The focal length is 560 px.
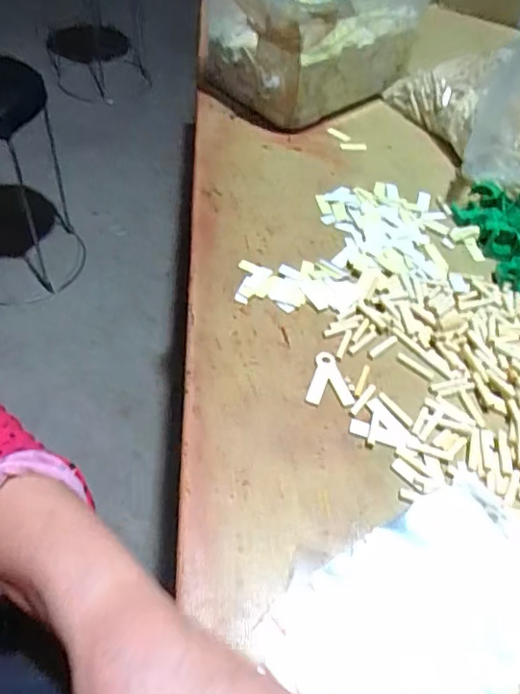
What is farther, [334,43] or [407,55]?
[407,55]

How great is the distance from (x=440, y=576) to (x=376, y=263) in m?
0.25

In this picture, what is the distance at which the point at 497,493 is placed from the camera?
0.34 meters

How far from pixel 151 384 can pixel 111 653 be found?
1158 millimetres

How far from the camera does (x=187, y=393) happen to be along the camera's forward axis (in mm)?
366

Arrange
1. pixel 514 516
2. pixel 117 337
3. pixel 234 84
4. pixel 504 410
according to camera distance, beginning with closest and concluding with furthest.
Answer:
pixel 514 516 → pixel 504 410 → pixel 234 84 → pixel 117 337

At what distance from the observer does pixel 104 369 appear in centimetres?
134.0

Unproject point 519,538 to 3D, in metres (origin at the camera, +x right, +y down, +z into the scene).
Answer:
(0.148, 0.109, 0.319)

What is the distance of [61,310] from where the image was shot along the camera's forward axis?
1.31 metres

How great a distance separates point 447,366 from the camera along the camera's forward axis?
401 millimetres

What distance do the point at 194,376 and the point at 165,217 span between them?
50.69 inches

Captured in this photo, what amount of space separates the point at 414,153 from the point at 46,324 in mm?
1001

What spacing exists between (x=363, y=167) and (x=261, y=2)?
176mm

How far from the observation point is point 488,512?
32.5 centimetres

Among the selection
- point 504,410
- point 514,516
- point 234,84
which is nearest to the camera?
point 514,516

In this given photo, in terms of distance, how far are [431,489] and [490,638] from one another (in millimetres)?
84

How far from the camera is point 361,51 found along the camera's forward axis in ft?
1.96

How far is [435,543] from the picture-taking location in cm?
31.1

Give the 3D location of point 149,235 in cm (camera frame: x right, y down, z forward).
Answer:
(-30.1, -30.2, 151.9)

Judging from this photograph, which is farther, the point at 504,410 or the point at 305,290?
the point at 305,290

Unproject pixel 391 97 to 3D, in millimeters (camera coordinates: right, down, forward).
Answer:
(152, -288, 661)

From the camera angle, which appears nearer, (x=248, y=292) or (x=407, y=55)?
(x=248, y=292)

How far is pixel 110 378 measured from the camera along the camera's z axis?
134.4 centimetres
